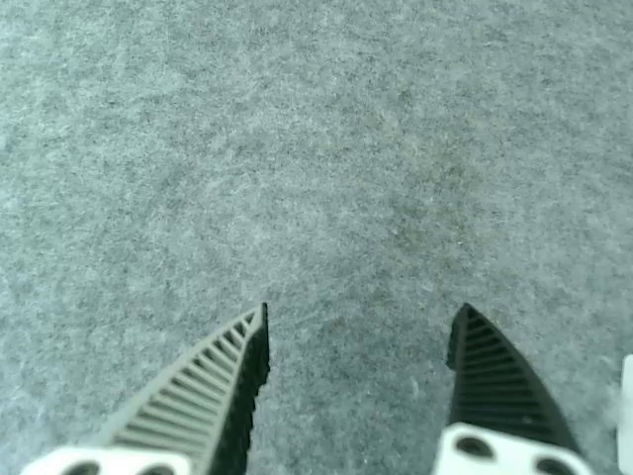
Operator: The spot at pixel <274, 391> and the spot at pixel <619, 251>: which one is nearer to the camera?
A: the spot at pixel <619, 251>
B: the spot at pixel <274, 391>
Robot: B
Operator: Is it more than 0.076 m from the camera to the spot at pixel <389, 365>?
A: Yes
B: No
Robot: A
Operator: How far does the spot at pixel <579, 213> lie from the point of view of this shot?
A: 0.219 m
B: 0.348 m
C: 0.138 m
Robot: A
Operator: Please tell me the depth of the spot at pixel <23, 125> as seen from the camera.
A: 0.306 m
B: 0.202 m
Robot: B
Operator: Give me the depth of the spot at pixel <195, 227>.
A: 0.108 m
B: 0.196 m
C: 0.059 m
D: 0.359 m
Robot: B
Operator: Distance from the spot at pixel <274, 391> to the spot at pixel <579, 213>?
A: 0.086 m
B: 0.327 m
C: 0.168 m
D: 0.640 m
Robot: C
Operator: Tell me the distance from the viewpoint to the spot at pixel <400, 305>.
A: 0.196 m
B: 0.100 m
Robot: A
